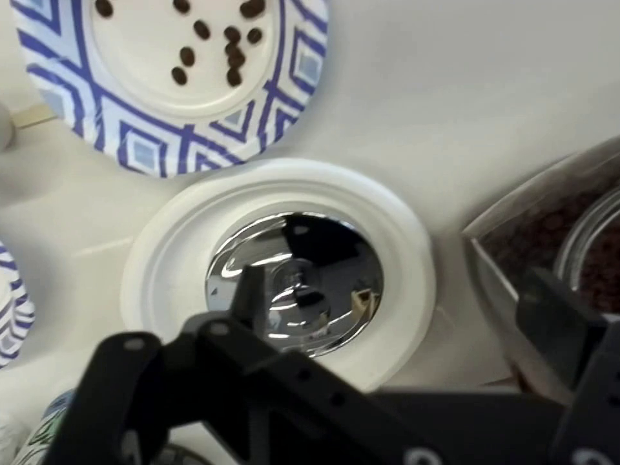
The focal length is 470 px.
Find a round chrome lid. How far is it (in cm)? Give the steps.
Pixel: (316, 257)
Endpoints: (229, 238), (371, 319)
Size in pixels = √((371 − 229)² + (319 − 238)²) = 163 px
Physical size ≈ 12.6 cm
Depth = focal length × physical size ÷ size in pixels = 470 × 12.6 ÷ 163 = 36.3 cm
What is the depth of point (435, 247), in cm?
35.1
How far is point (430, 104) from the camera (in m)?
0.301
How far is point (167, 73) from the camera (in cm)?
27.1
